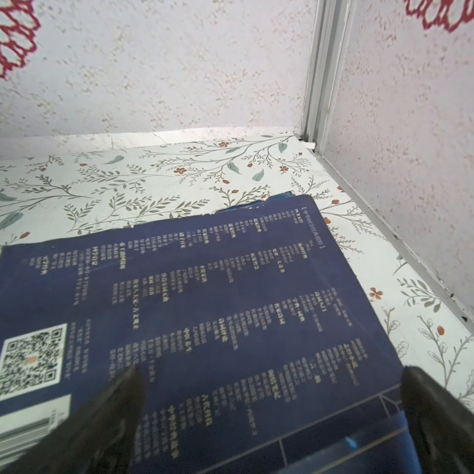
Operator: Are the gripper and the books @ [226, 287] aligned to within 1 cm?
Robot: No.
Operator: how far ahead of the gripper tips is the books @ [226, 287] along its axis
Measure in cm. Digits only.
Robot: 6.5
